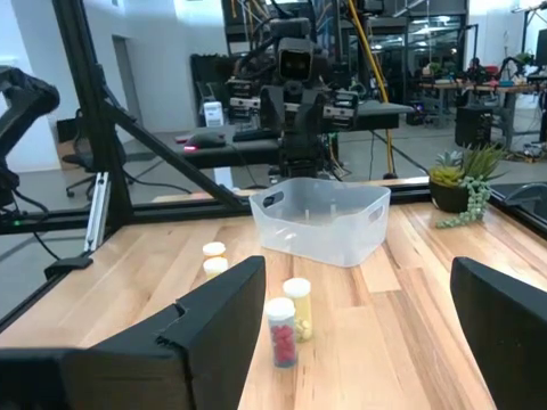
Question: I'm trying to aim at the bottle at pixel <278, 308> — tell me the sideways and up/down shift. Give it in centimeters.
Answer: Left 5.6 cm, down 14.9 cm.

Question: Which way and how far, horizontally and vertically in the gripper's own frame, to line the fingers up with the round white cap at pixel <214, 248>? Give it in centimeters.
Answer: Left 15.2 cm, down 15.5 cm.

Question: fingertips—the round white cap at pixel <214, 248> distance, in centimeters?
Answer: 38.6 cm.

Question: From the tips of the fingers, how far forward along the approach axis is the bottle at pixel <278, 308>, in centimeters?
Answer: 19.0 cm.

